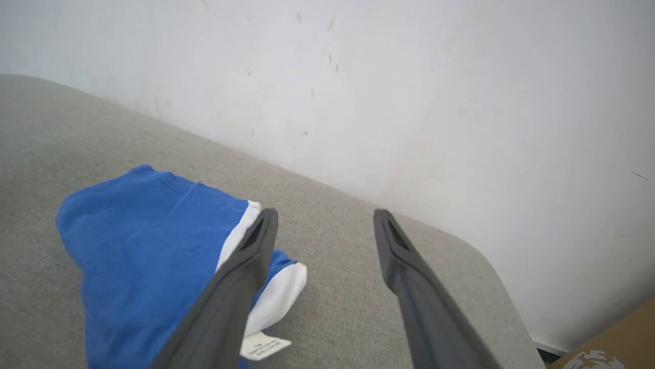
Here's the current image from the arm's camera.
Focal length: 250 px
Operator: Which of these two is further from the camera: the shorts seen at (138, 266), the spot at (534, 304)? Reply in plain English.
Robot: From the camera's viewpoint, the farther of the shorts seen at (138, 266) and the spot at (534, 304) is the spot at (534, 304).
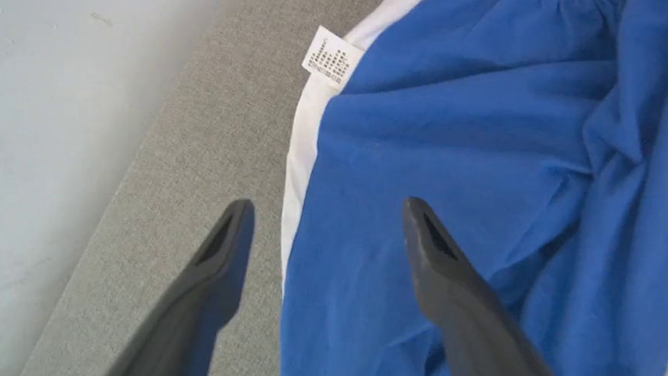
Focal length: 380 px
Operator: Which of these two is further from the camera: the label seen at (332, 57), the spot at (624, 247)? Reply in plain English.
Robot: From the camera's viewpoint, the farther of the label seen at (332, 57) and the spot at (624, 247) is the label seen at (332, 57).
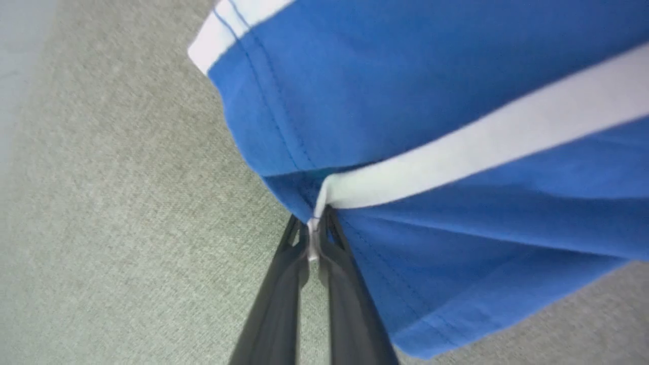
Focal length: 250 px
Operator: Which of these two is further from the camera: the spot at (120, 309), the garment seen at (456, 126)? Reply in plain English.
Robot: From the camera's viewpoint, the farther of the spot at (120, 309) and the garment seen at (456, 126) is the spot at (120, 309).
